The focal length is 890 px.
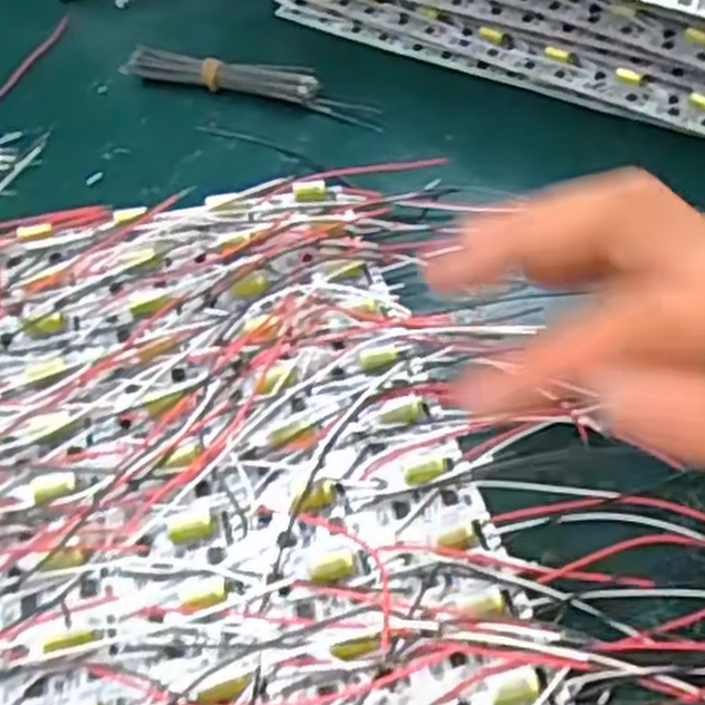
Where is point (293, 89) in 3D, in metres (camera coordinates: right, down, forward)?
(-0.027, -0.121, 0.405)

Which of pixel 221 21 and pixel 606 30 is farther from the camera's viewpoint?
pixel 221 21

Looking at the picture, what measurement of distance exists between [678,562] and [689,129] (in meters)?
0.210

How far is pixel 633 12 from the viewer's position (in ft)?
1.231

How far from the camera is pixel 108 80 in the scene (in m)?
0.423

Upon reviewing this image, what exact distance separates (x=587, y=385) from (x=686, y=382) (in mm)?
22

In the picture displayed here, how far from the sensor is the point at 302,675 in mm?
232

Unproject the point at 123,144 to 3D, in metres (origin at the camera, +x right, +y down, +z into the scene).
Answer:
(-0.102, -0.093, 0.394)

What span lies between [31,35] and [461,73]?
0.222m

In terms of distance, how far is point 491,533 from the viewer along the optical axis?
262mm

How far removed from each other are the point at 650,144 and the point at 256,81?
0.183 meters

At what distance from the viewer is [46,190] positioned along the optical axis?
1.232 feet

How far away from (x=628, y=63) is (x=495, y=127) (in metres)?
0.065

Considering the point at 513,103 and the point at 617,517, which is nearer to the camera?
the point at 617,517

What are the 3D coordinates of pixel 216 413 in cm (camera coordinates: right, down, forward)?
(-4.3, 1.9, 28.3)

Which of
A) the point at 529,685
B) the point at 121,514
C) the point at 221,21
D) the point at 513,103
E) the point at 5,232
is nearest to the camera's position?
the point at 529,685

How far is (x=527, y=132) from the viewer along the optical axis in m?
0.408

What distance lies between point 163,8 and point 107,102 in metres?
0.098

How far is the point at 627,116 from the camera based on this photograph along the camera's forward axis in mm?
399

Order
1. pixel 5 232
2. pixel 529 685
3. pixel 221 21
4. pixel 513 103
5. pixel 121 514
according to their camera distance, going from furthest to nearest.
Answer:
pixel 221 21 → pixel 513 103 → pixel 5 232 → pixel 121 514 → pixel 529 685

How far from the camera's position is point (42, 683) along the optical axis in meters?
0.231

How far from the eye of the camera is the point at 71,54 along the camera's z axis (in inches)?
17.48

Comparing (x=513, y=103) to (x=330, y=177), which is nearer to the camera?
(x=330, y=177)
